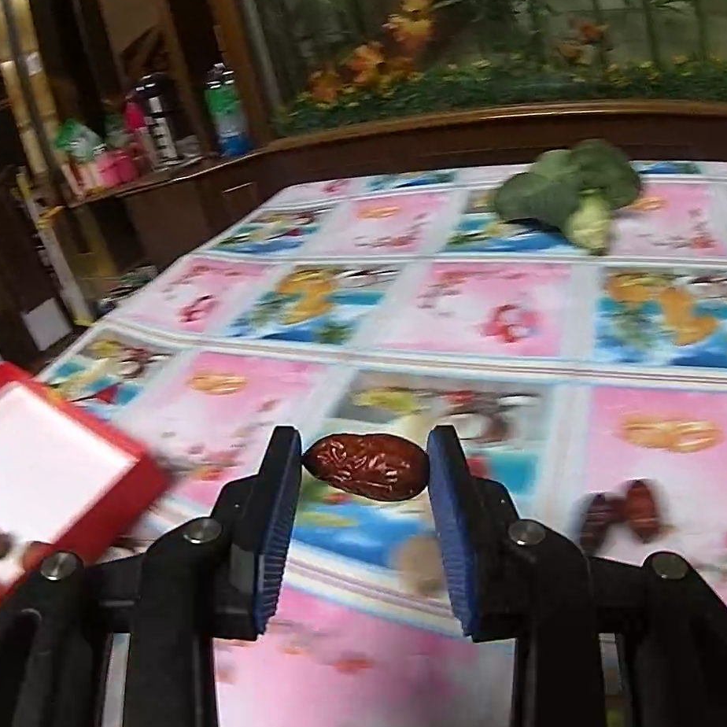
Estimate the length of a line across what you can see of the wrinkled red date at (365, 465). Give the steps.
Physical size: about 1.6 cm
Opposite edges: (365, 433), (365, 498)
Size in pixels = 498 - 433 = 65 px
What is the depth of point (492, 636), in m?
0.064
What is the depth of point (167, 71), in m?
1.643
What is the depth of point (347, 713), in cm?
12.9
